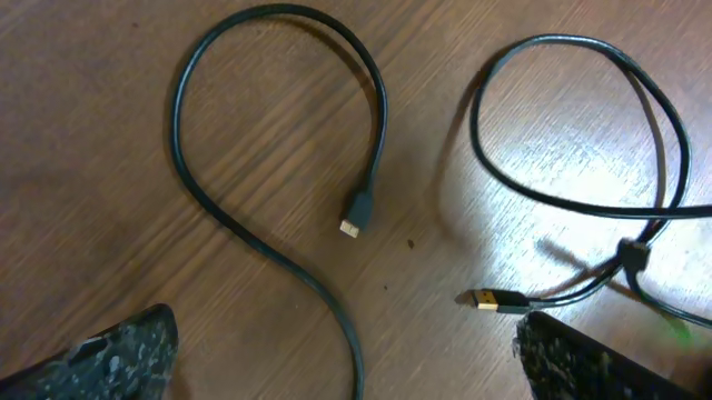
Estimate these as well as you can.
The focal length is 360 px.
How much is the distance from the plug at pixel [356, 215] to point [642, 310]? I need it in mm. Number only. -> 209
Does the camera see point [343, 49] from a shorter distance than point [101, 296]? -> no
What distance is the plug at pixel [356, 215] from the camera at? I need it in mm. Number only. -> 214
